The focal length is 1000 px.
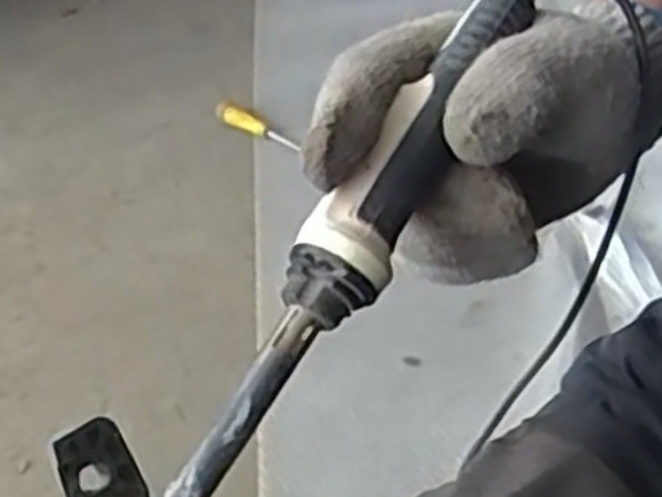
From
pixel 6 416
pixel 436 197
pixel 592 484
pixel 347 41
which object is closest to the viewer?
pixel 436 197

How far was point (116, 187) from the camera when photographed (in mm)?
1165

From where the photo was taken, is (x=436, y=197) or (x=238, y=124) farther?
(x=238, y=124)

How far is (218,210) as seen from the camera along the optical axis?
1123 mm

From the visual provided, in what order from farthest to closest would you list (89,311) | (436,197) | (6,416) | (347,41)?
(347,41) > (89,311) > (6,416) > (436,197)

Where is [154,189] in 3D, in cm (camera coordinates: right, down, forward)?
(-20.4, -6.8, 115.5)

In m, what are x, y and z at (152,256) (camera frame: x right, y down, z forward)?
(-0.193, 0.009, 1.082)

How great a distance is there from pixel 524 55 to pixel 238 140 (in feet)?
3.054

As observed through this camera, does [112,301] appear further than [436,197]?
Yes

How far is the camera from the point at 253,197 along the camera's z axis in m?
1.130

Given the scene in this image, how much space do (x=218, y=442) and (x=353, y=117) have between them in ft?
0.336

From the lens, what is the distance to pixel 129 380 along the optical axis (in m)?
0.942

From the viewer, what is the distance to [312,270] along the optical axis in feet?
0.975

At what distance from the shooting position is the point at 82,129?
1270 mm

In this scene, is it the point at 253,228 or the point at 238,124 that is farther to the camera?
the point at 238,124

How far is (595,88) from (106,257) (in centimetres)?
82.8

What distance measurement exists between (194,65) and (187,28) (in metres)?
0.107

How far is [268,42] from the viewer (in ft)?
4.495

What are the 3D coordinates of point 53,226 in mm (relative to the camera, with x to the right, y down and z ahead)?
(-313, -24, 1122)

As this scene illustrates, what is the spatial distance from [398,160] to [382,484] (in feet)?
1.885

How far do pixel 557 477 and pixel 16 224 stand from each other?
0.876m

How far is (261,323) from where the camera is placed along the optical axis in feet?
3.287

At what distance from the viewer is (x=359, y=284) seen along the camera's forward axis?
0.975 feet
